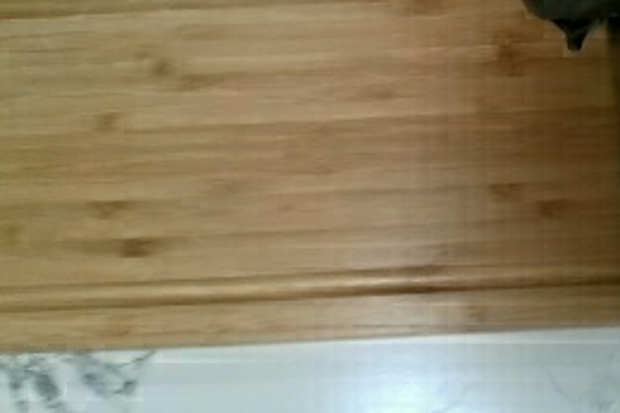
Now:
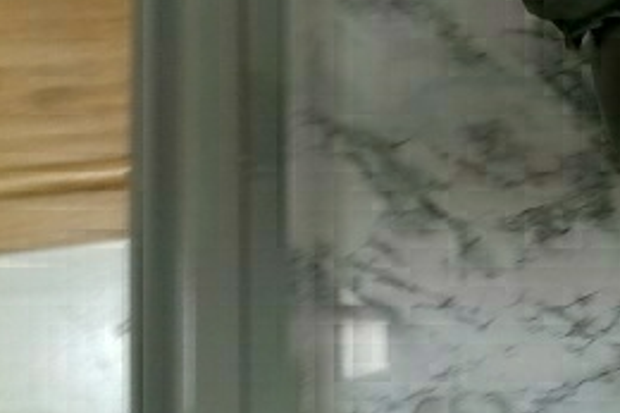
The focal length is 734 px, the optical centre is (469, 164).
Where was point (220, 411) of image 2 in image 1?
out of view
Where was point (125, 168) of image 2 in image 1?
[613, 268]
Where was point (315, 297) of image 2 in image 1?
out of view
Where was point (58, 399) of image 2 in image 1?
out of view
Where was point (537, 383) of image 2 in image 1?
out of view
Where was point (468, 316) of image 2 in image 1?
out of view
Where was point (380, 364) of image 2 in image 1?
out of view
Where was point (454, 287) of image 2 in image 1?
out of view
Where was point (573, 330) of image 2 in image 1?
out of view
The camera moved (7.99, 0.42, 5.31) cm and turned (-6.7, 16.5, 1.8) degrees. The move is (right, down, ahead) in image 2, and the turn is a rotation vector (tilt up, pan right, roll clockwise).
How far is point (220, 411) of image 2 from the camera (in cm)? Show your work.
Match in image 1: out of view, so can't triangulate
Depth by eye ≈ 16.6 cm
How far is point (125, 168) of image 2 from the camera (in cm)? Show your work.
Match in image 1: (613, 268)
Lens distortion: small
Corrected for the turn = (613, 268) rotated by (6.7, -16.5, -1.8) degrees = (401, 179)
Parallax in x = 401 - 125 = 276 px
Pixels from centre = 401 - 469 = -68 px
Depth = (focal length · move right - pixels from centre · move ahead) / parallax = (734 · 7.99 - (-68) · 5.31) / 276 = (5864.66 - (-361.08)) / 276 = 6225.74 / 276 = 22.6 cm
